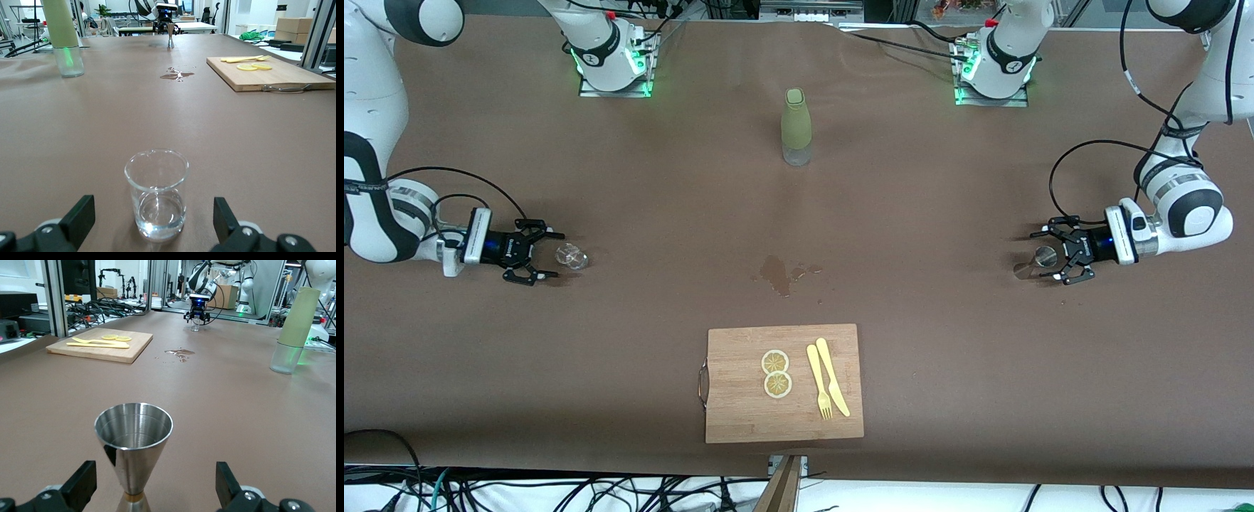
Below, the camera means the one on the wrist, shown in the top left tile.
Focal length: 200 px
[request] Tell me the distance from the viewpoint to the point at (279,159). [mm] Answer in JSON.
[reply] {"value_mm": 250}
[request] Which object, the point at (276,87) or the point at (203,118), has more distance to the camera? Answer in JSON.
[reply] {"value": "point at (276,87)"}
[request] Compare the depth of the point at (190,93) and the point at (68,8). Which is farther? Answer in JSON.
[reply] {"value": "point at (68,8)"}
